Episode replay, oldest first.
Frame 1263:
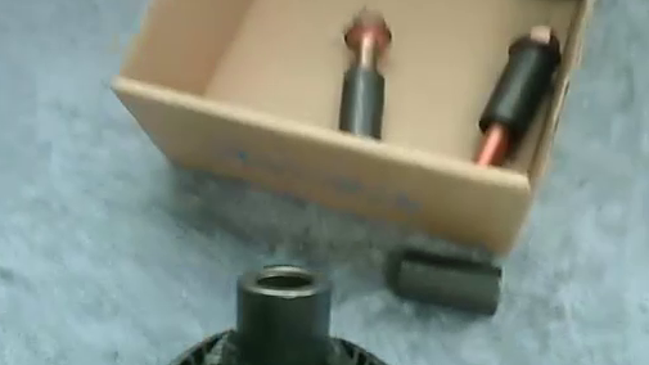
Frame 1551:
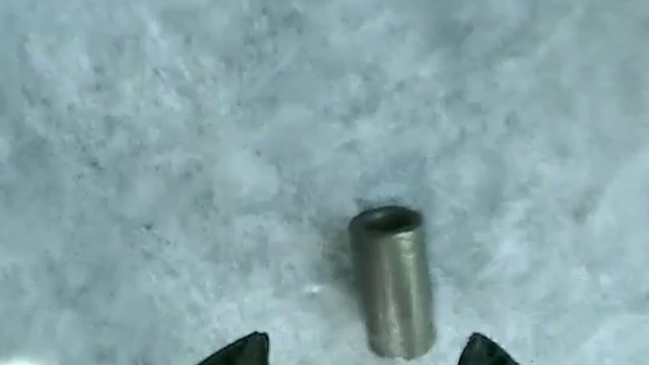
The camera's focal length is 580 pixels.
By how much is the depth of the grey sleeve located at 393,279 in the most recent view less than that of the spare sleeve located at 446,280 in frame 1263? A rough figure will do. 7 centimetres.
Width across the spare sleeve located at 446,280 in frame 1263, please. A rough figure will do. 2 centimetres.
